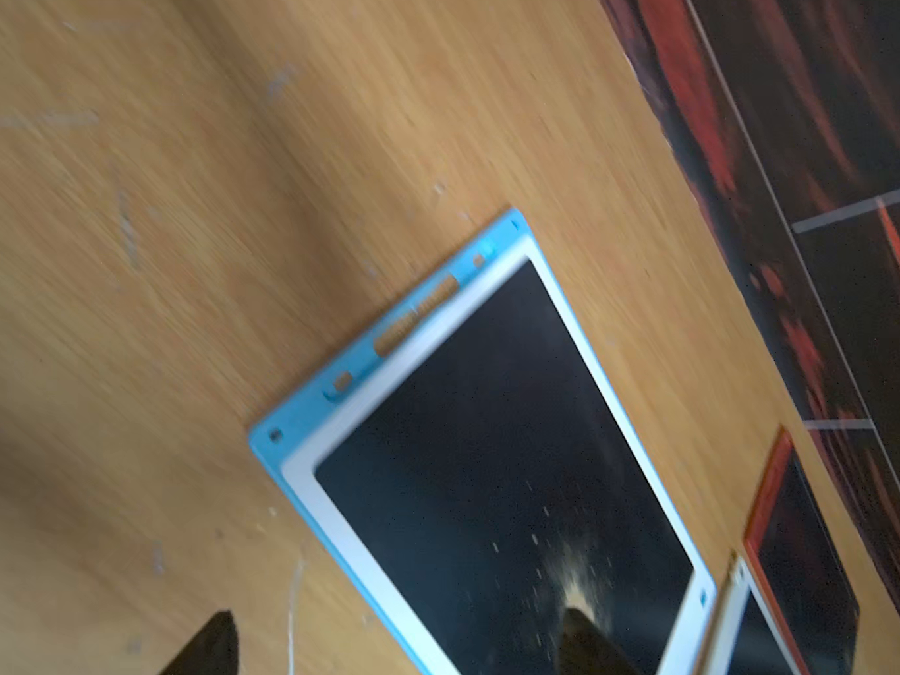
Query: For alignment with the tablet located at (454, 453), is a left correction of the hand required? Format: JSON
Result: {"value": false}
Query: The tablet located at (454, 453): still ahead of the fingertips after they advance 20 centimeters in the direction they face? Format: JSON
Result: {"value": false}
